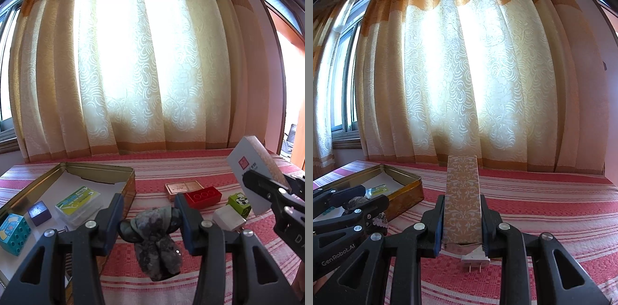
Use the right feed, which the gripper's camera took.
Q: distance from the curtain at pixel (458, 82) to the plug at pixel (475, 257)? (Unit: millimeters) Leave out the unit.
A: 432
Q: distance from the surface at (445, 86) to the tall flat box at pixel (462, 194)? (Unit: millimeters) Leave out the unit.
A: 423
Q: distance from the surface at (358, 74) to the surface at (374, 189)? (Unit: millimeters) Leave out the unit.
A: 597
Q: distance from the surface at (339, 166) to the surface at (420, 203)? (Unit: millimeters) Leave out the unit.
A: 920
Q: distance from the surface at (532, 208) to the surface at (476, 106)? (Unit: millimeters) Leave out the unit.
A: 342
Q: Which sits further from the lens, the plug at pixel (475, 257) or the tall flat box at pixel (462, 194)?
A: plug
